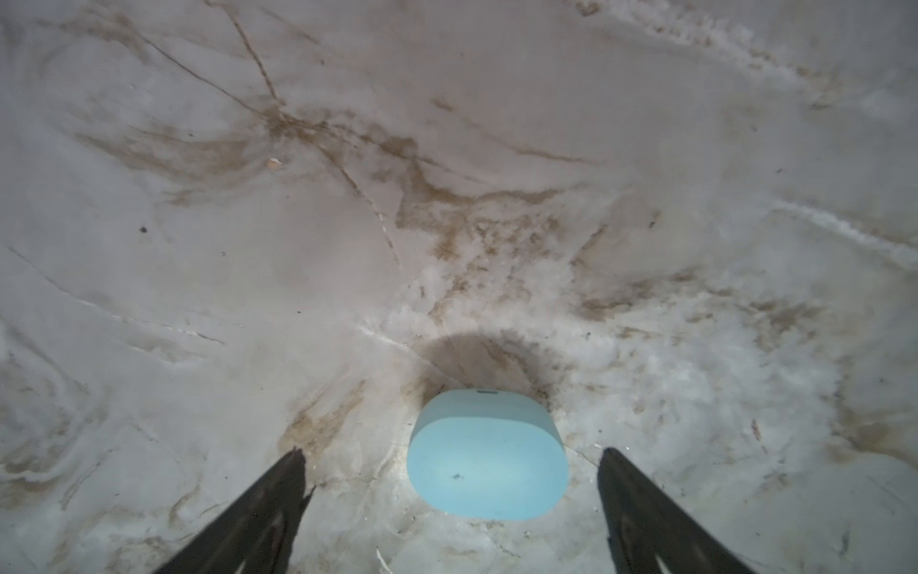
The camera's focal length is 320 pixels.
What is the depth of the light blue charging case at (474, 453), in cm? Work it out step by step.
Actual size ~ 5.8 cm
Edge pixels: (408, 450), (566, 459)
Size in the image = sqrt((566 - 408)**2 + (459 - 450)**2) = 158 px
Depth = focal length * actual size / size in the image = 320 * 5.8 / 158 = 11.7 cm
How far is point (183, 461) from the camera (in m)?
0.158
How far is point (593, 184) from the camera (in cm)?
11.6
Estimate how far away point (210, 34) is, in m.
0.116
